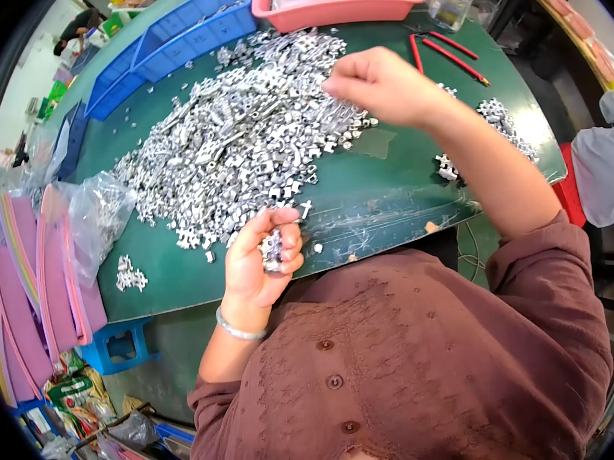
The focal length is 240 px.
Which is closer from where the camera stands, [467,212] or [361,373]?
[361,373]

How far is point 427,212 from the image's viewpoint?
0.275 metres

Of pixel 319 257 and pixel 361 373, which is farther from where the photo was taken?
pixel 319 257

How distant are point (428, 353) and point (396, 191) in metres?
0.204

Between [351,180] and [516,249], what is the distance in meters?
0.215

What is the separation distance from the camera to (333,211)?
0.981 ft

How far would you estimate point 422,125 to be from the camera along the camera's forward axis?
0.169 meters

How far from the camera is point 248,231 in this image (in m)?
0.228

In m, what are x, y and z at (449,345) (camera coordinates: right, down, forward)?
(0.106, 0.088, 0.138)

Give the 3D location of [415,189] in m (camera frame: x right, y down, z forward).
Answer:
(0.140, -0.053, 0.281)

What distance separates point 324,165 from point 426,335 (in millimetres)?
234

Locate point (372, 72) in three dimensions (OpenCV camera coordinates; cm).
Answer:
(5.2, -13.0, 15.8)

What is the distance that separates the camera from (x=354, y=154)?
295mm

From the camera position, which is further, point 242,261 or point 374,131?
point 374,131

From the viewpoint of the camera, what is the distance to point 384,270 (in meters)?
0.248

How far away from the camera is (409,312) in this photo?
17.9 centimetres

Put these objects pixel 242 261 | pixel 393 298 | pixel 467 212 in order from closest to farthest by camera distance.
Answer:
pixel 393 298, pixel 242 261, pixel 467 212

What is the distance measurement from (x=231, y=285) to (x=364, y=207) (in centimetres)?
18.4

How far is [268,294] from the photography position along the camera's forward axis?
0.806 feet

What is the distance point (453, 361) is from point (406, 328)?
0.169 ft

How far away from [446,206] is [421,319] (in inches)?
6.80

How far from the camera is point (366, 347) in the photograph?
0.174 meters

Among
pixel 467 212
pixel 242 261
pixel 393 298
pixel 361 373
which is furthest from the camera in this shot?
pixel 467 212
